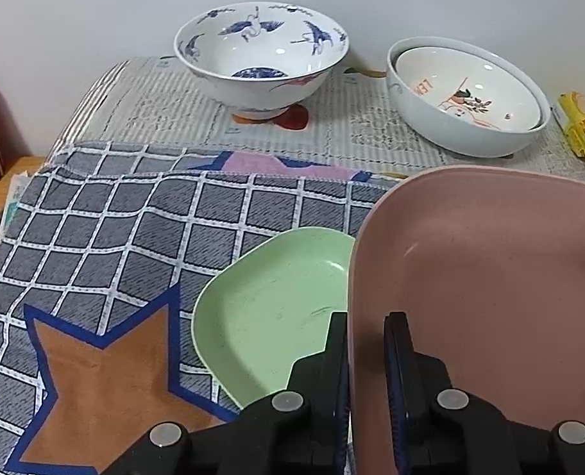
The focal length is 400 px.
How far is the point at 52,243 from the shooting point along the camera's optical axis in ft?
0.979

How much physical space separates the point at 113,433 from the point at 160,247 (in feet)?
0.468

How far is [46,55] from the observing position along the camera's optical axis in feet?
1.559

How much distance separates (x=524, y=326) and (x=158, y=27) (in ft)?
1.726

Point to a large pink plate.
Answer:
(508, 285)

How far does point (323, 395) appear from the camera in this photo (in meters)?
0.083

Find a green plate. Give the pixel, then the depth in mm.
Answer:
(270, 311), 278 mm

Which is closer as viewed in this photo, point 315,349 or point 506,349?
point 506,349

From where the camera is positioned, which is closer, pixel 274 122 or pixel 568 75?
pixel 274 122

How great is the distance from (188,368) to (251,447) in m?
0.202

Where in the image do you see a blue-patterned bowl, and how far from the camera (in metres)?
[260, 54], 0.443 metres

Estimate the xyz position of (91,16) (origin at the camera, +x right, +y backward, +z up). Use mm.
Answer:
(-296, -435, 295)

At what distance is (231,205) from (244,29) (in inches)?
9.71

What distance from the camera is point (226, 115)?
41.5 centimetres

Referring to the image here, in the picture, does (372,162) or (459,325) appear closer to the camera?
(459,325)

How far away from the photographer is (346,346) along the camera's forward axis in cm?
10.1

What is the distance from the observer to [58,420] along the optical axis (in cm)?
21.2

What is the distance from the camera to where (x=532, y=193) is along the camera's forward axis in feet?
0.460

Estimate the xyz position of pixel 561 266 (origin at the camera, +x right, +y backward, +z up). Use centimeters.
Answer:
(11.5, -14.2, -1.4)

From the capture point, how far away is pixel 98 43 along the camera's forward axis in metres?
0.468
